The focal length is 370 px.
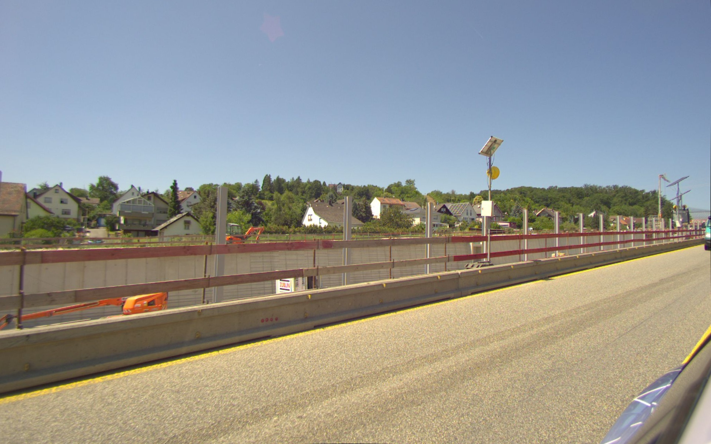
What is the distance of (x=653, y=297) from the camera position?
7484 mm

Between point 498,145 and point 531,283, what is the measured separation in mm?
3625

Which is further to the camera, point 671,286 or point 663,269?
point 663,269

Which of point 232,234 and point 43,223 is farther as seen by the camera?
point 43,223

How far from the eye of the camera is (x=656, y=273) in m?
11.0

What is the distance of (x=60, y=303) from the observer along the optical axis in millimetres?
24955

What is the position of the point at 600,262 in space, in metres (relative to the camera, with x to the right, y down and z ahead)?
(8.91, 1.53, 13.14)

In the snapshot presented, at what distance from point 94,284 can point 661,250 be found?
3565cm

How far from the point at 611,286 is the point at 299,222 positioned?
71.2m

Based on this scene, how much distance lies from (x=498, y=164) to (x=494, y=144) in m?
0.56

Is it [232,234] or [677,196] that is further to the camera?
[677,196]

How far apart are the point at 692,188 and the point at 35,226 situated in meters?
73.4

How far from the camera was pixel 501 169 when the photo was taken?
9.92 m

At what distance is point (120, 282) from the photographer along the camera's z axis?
27425 millimetres

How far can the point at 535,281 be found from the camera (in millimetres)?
9416

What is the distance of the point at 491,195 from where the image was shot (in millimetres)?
9898

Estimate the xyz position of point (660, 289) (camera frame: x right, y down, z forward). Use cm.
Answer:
(708, 157, 840)

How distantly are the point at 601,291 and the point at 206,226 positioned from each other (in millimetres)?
57823

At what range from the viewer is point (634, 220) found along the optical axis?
39750 mm

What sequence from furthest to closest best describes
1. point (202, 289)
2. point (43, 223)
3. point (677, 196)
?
point (43, 223), point (677, 196), point (202, 289)

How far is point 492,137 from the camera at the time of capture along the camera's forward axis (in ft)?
31.9

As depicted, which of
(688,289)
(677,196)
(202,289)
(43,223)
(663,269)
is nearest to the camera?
(688,289)

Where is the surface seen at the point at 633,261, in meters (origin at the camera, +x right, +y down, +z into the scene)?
(11.30, 1.67, 14.67)
